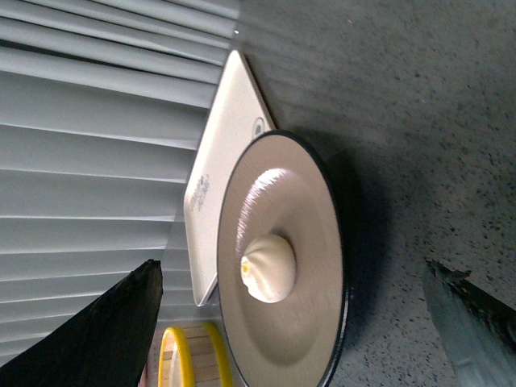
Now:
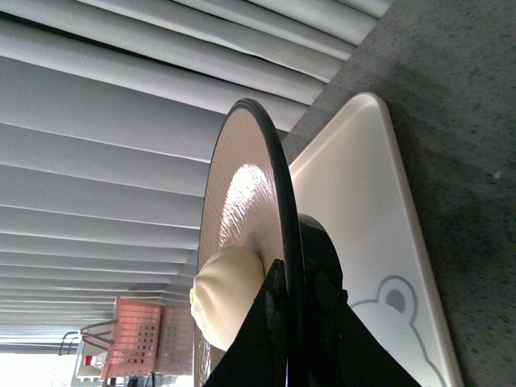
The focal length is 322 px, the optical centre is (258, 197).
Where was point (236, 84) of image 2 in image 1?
[167, 76]
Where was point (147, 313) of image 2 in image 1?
hidden
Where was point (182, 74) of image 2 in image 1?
[132, 74]
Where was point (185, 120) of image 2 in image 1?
[138, 112]
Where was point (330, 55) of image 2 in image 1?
[217, 46]
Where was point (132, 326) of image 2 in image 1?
hidden
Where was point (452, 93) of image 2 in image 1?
[264, 33]
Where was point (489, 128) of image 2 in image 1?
[274, 36]
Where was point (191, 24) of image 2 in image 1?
[133, 38]
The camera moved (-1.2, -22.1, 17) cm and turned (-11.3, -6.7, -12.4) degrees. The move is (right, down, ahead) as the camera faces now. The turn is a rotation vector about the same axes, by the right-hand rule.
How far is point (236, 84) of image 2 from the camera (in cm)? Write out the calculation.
Same point in image 1: (167, 76)
Lens distortion: small
With the camera's turn undone = (167, 76) rotated by (11.3, 6.7, 12.4) degrees = (236, -14)
Disparity in y = -14 − 84 = -98 px
Pixels from centre = -14 − 197 = -211 px
Depth = (focal length × move down − pixels from centre × move ahead) ÷ disparity = (322 × (-22.1) − (-211) × 17) ÷ (-98) = (-7116.2 − (-3587)) ÷ (-98) = -3529.2 ÷ (-98) = 36.0 cm
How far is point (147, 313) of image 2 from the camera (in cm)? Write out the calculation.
Same point in image 1: hidden, so can't triangulate
Estimated depth ≈ 119.4 cm
